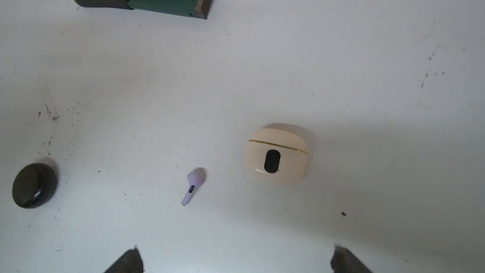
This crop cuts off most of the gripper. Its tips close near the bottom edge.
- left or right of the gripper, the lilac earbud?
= left
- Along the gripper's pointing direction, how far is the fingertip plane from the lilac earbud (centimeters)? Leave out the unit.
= 12.0
